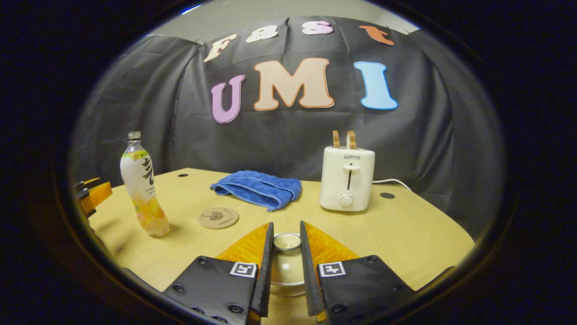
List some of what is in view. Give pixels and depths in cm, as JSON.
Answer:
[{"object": "coaster", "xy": [217, 217], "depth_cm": 28.6}, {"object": "lid knob", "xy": [287, 242], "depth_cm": 11.9}]

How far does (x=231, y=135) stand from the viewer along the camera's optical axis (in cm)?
75.7

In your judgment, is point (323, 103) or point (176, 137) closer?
point (323, 103)

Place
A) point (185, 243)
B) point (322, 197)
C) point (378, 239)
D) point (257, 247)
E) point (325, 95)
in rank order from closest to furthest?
point (257, 247)
point (185, 243)
point (378, 239)
point (322, 197)
point (325, 95)

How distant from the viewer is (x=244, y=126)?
720mm

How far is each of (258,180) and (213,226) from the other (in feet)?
0.752

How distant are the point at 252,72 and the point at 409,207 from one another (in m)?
0.977

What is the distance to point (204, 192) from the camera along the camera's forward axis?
17.47 inches

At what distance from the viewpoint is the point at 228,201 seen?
39.1cm

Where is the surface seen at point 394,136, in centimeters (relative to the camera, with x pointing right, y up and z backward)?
(46.2, 14.6, -50.0)

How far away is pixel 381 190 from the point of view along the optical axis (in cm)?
49.5

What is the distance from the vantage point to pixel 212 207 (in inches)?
13.06

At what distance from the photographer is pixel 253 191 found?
16.24 inches

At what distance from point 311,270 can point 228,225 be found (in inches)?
10.00

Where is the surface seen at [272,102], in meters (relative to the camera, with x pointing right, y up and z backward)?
(-0.078, 0.345, -0.632)

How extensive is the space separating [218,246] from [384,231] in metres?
0.332

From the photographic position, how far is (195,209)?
31.2 centimetres

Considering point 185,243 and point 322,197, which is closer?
point 185,243
